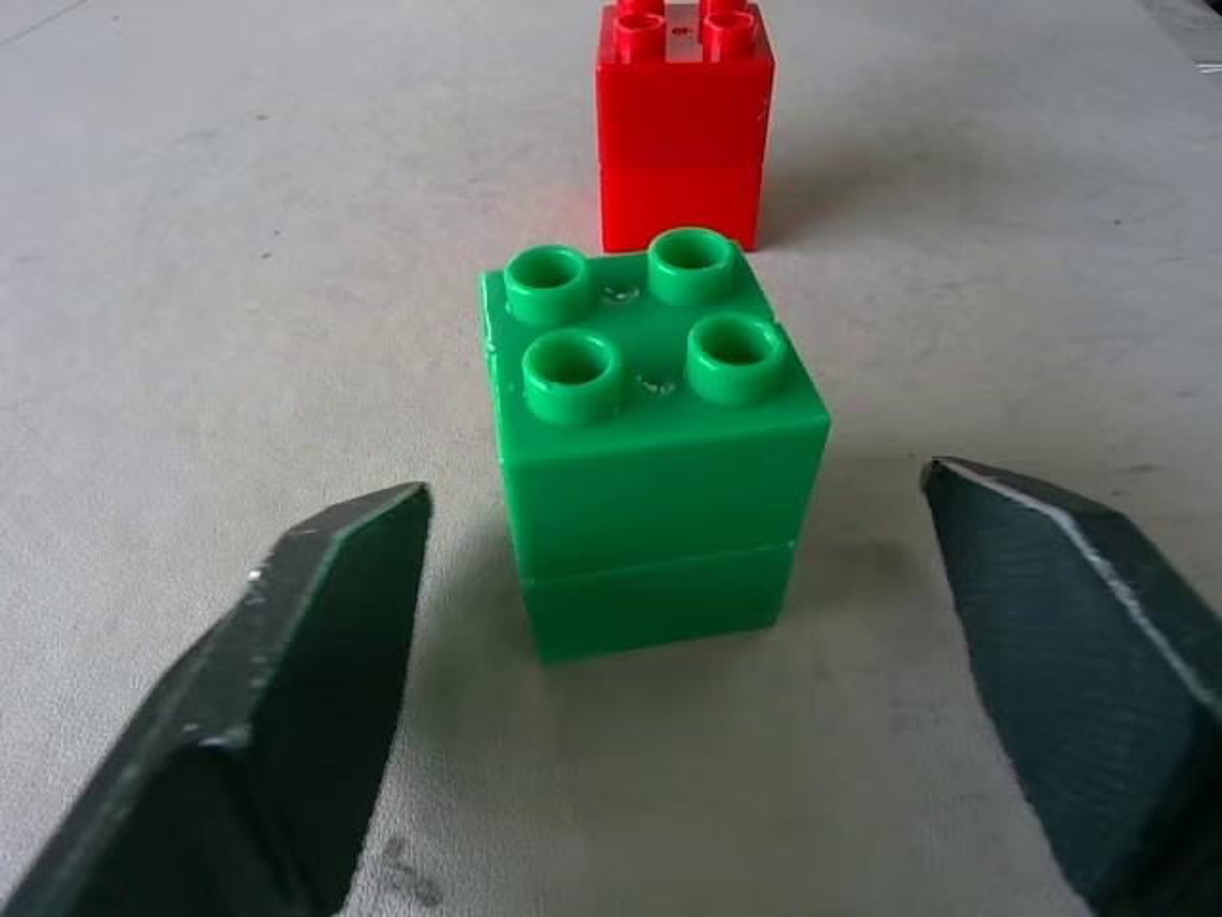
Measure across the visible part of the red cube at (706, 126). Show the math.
Physical span ≈ 3.0 cm
Edges: (598, 126), (766, 126)
Span in the image = 766 - 598 = 168 px
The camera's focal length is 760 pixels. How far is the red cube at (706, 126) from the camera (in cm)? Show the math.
Depth = focal length × physical span / span in the image = 760 × 3.0 / 168 = 13.6 cm
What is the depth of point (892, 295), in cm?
14.2
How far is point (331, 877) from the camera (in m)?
0.067
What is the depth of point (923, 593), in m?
0.100
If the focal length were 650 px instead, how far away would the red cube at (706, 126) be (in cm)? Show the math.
Depth = focal length × physical span / span in the image = 650 × 3.0 / 168 = 11.6 cm
